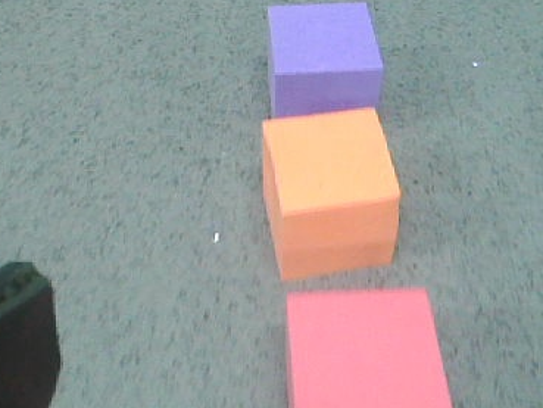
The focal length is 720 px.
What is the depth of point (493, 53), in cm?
49.8
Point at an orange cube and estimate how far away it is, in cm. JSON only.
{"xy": [328, 174], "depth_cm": 34.0}
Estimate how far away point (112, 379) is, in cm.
33.4
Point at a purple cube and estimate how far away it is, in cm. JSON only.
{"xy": [325, 64], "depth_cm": 39.7}
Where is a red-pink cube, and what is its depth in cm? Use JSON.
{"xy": [368, 383], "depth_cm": 27.4}
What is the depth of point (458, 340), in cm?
35.2
